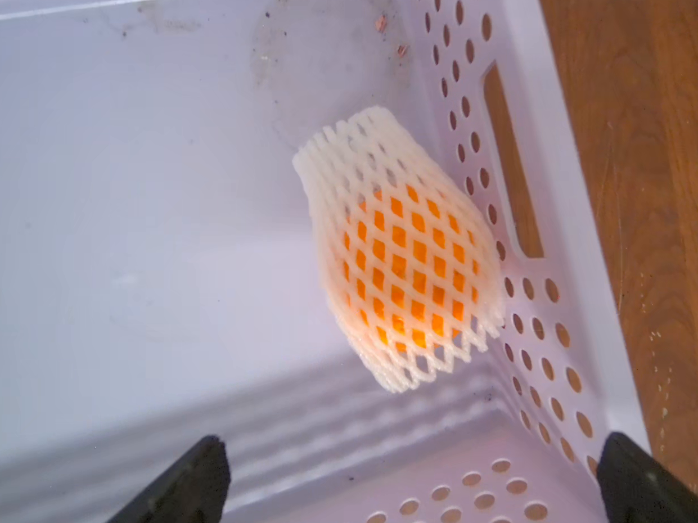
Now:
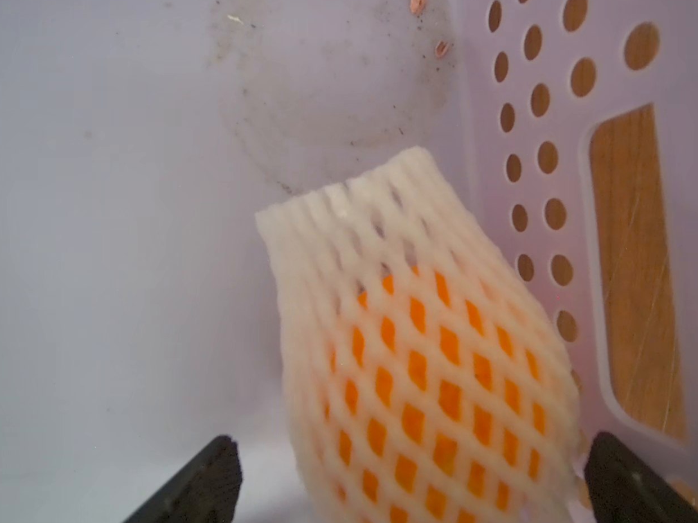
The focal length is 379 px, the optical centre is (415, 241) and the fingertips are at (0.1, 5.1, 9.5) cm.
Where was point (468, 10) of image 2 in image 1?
[415, 21]
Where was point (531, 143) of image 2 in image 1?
[457, 100]
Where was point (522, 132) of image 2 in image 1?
[452, 95]
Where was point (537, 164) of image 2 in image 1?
[462, 113]
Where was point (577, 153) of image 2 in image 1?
[477, 99]
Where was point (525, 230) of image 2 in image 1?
[465, 159]
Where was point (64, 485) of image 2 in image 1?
[203, 343]
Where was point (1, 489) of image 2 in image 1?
[171, 345]
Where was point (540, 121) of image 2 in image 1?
[458, 84]
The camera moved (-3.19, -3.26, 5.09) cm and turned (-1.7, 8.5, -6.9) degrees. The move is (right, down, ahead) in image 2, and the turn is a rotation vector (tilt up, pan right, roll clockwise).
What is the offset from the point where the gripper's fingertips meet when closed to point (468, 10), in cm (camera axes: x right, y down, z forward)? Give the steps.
Match in image 1: (415, 21)
Lens distortion: small
Without the rotation = (415, 21) rotated by (1.7, -8.5, 6.9) degrees = (386, 3)
Parallax in x = 386 − 468 = -82 px
Pixels from centre = 386 − 415 = -29 px
Depth = (focal length × move right − pixels from centre × move ahead) / parallax = (379 × (-3.19) − (-29) × 5.09) / (-82) = (-1209.01 − (-147.61)) / (-82) = -1061.4 / (-82) = 12.9 cm
Right of the camera ≈ 1.8 cm
Down from the camera ≈ -7.3 cm
Offset = (right, down, depth) − fingertips = (1.8, -7.3, 12.9) − (0.1, 5.1, 9.5) = (1.7, -12.4, 3.4) cm
Would closing now pinch that exact spot? no
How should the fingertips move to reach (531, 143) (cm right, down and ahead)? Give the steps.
Match in image 1: (457, 100)
Lens distortion: small
Without the rotation = (457, 100) rotated by (1.7, -8.5, 6.9) degrees = (418, 91)
Parallax in x = 418 − 531 = -113 px
Pixels from centre = 418 − 415 = 3 px
Depth = (focal length × move right − pixels from centre × move ahead) / parallax = (379 × (-3.19) − 3 × 5.09) / (-113) = (-1209.01 − 15.27) / (-113) = -1224.28 / (-113) = 10.8 cm
Right of the camera = (x − centre x) × depth / focal length = (531 − 415) × 10.8 / 379 = 3.3 cm
Down from the camera = (y − centre y) × depth / focal length = (143 − 241) × 10.8 / 379 = -2.8 cm
Offset = (right, down, depth) − fingertips = (3.3, -2.8, 10.8) − (0.1, 5.1, 9.5) = (3.2, -7.9, 1.3) cm
Would closing now pinch that exact spot? no
